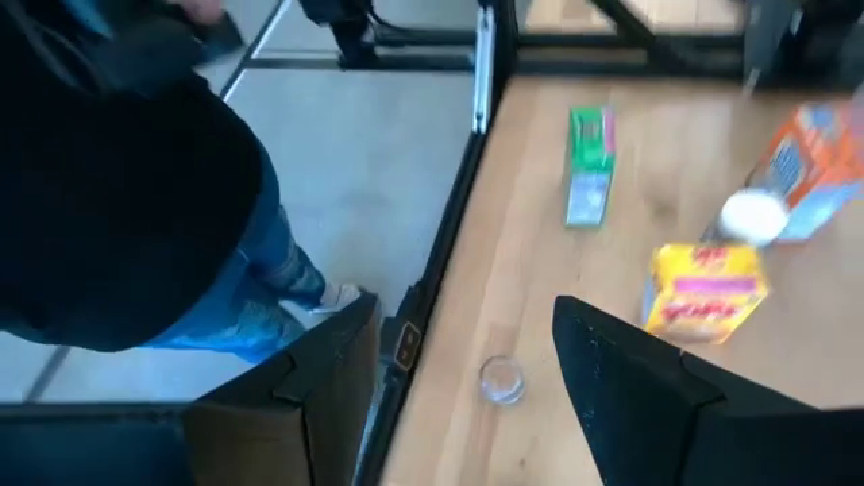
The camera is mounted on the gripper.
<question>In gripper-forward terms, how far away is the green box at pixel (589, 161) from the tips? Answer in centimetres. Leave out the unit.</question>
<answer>30.8</answer>
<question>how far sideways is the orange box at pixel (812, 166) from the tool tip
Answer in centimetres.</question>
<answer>30.1 to the right</answer>
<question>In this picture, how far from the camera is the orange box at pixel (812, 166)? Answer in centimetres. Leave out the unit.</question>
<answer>35.4</answer>
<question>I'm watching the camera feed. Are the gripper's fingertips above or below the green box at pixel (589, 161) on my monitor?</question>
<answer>below</answer>
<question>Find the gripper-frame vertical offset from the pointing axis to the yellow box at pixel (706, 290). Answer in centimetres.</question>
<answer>9.4 down</answer>
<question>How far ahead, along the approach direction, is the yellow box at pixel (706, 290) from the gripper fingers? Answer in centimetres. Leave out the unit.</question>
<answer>19.6</answer>
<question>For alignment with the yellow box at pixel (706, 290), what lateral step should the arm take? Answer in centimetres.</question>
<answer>19.6 to the right</answer>
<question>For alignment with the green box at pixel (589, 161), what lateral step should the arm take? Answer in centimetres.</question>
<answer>13.6 to the right</answer>
